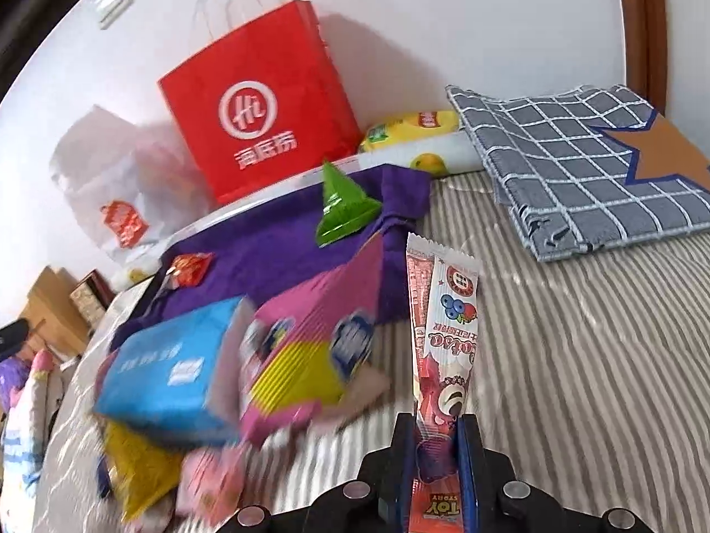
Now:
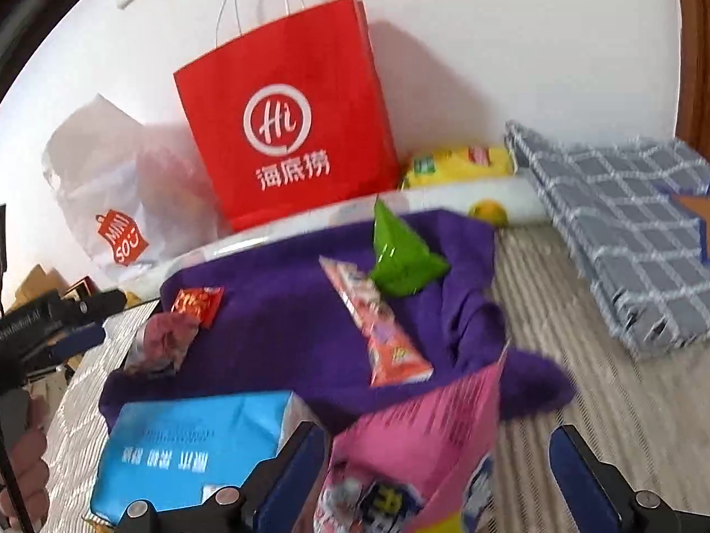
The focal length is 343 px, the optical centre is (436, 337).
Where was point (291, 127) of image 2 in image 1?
[260, 114]
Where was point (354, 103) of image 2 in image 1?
[308, 88]
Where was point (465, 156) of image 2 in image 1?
[415, 121]
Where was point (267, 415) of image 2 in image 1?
[222, 314]
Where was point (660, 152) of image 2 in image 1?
[599, 97]
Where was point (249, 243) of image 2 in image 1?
[231, 213]
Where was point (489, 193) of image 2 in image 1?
[429, 147]
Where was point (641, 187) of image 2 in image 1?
[575, 128]
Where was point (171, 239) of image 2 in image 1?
[169, 220]
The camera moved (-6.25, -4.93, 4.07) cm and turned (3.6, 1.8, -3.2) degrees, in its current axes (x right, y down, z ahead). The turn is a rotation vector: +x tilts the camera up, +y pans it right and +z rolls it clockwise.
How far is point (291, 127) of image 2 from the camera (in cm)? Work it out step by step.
Match in image 1: (260, 114)
Lens distortion: too large to triangulate
Depth ≈ 29.3 cm
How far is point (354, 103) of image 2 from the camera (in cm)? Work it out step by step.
Match in image 1: (308, 88)
Lens distortion: too large to triangulate
Depth ≈ 28.0 cm
